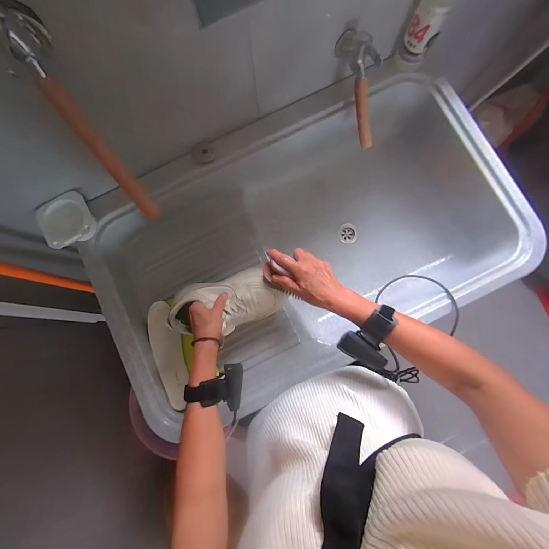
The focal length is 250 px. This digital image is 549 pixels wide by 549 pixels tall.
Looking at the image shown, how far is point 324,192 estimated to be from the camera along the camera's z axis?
73.7 centimetres

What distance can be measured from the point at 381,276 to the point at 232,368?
1.681 feet

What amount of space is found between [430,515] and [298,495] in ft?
0.363

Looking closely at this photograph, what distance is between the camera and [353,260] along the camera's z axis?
0.739 metres

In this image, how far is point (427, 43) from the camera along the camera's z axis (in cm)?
49.4

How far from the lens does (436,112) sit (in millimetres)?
573

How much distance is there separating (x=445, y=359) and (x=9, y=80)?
2.575 ft

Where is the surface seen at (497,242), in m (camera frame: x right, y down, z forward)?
(0.502, -0.071, 0.554)

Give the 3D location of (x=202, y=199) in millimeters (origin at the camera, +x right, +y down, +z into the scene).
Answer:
(-171, -177, 588)

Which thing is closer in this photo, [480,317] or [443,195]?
[443,195]

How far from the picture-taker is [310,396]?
39.6 cm

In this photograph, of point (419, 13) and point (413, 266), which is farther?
point (413, 266)

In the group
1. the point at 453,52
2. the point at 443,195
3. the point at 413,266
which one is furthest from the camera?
the point at 453,52

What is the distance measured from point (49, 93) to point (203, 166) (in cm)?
29.7

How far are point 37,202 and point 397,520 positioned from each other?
2.409 feet

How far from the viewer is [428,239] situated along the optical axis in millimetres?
695

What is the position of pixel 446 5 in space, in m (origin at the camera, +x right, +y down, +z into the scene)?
(0.298, -0.465, 0.432)

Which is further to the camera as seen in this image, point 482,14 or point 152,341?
point 482,14

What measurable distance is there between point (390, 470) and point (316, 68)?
0.662 metres

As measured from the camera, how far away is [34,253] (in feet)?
2.469

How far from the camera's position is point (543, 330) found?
129.4 centimetres

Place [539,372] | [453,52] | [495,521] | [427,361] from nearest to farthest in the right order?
[495,521], [427,361], [453,52], [539,372]

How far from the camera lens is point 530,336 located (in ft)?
4.405
